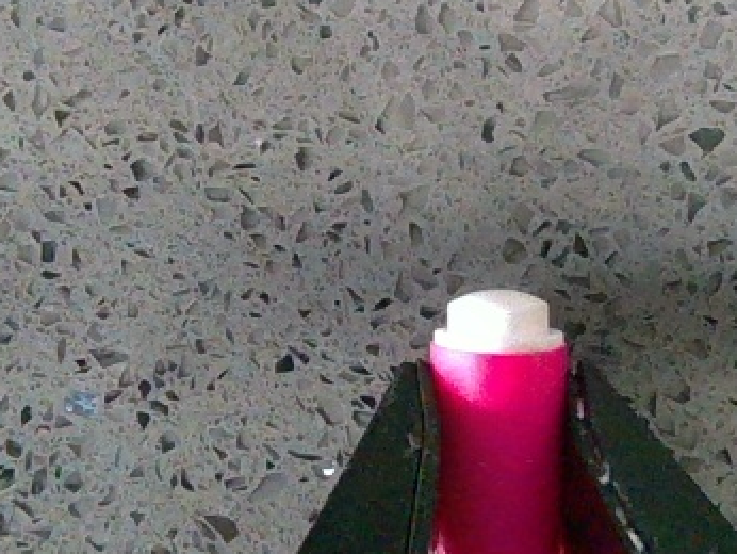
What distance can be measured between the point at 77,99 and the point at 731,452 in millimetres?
92

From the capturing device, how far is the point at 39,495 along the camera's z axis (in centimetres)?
11.3

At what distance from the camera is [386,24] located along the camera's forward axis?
103 mm

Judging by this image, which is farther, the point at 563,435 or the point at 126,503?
the point at 126,503

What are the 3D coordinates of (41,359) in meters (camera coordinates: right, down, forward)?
(-0.042, 0.010, 0.111)

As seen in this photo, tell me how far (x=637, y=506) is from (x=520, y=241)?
0.038 metres

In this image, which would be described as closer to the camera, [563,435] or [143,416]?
[563,435]

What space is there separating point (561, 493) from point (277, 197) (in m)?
0.048

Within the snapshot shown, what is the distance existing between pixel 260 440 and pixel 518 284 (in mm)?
37

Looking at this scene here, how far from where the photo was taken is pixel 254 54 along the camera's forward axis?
0.347 feet

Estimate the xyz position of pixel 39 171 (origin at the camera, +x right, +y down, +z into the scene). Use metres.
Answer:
(-0.042, -0.014, 0.110)

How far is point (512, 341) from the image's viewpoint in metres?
0.089

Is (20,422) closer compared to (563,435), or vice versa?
(563,435)

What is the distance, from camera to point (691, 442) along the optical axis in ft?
0.334

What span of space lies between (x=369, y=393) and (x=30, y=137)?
0.179ft

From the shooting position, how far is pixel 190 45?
0.107 m

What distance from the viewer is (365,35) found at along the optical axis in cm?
10.4

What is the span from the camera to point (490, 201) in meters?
0.103

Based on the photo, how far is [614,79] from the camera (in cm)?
10.0

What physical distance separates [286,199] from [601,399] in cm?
4.5

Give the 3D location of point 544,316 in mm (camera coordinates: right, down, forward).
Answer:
(19, 4, 93)
